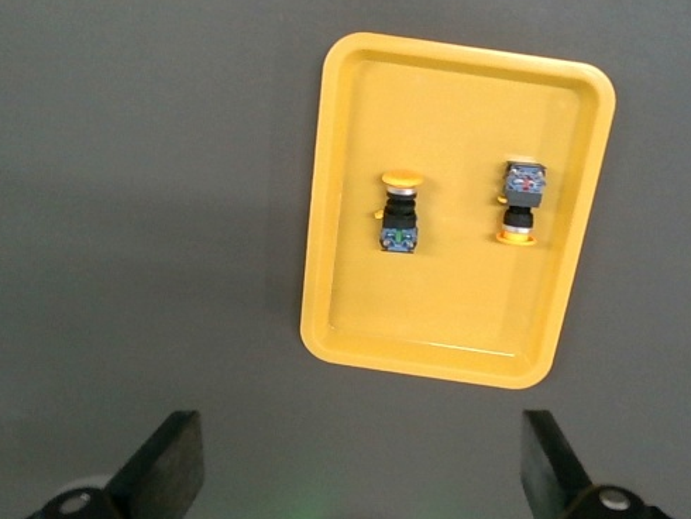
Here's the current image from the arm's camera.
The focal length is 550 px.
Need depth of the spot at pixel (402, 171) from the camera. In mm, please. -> 537 millimetres.
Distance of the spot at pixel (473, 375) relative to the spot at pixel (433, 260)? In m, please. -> 0.131 metres.
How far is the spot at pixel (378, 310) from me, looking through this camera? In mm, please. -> 594 millimetres.
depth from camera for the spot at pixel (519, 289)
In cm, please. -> 56.3 centimetres.
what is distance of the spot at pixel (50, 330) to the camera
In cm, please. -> 65.9 centimetres.
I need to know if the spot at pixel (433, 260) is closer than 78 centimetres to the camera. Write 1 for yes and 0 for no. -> 1
